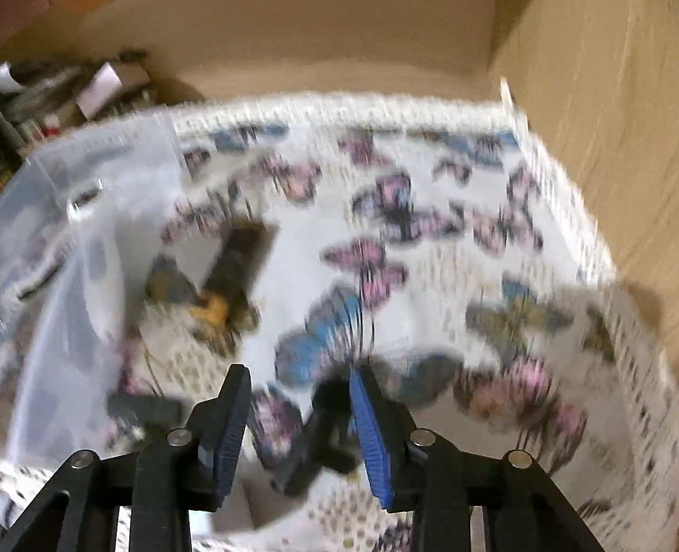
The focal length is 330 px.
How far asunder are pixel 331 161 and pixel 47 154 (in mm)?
271

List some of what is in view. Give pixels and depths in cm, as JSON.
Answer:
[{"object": "dark tube", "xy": [232, 273], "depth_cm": 19.1}]

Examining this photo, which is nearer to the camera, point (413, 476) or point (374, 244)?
point (413, 476)

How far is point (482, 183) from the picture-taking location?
0.839 feet

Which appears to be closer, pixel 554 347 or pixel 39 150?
pixel 554 347

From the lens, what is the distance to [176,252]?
0.214 m

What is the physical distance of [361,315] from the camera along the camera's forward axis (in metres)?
0.185

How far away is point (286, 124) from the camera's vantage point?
311 mm

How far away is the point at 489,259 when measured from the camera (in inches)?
8.24

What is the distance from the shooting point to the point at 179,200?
0.248 meters

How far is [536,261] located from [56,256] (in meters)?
0.392

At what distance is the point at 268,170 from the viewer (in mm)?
269

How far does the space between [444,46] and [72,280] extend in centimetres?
44.9

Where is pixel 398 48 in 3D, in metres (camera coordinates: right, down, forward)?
(0.078, -0.266, 0.318)

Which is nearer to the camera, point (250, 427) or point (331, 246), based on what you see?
point (250, 427)

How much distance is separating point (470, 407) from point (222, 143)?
0.302 metres

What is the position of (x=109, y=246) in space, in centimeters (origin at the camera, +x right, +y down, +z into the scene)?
(-16.1, -2.4, 19.3)

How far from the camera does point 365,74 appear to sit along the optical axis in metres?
0.348
